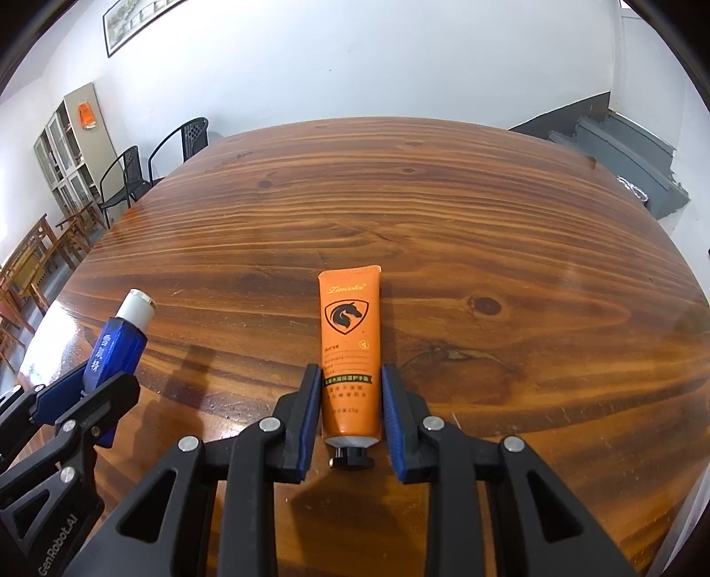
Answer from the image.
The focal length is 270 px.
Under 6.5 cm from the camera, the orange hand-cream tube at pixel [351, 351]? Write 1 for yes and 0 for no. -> 0
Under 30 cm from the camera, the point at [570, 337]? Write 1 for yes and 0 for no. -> 1
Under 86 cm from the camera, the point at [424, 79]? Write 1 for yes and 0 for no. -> 0
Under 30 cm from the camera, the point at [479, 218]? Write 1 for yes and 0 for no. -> 1
